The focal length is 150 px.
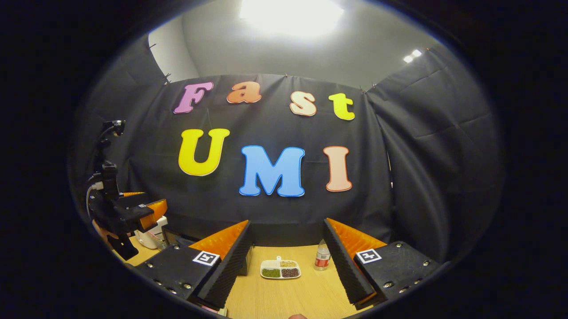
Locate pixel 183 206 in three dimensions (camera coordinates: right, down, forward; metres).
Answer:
(-0.565, 0.280, 0.615)

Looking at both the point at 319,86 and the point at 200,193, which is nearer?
the point at 200,193

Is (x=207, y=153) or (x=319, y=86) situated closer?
(x=207, y=153)

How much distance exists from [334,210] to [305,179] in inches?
10.01

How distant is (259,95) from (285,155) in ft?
1.621

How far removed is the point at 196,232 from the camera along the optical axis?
585mm

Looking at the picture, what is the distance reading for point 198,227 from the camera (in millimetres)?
594

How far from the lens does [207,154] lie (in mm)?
688

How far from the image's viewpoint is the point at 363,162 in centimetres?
78.4

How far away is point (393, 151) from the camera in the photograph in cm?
73.8

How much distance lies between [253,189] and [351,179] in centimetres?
53.8

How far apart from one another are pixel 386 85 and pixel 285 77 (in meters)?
0.822

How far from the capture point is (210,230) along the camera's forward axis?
0.599 metres

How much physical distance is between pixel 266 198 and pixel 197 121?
2.197 ft

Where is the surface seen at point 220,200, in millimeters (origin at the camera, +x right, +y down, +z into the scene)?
(-325, 220, 648)

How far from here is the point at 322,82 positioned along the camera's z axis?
37.46 inches

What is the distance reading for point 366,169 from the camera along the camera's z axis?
2.528 ft

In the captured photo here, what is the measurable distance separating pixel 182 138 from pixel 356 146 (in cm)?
107.7

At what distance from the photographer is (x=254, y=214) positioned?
649 mm

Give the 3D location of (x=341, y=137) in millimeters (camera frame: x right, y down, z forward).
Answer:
(340, -176, 805)
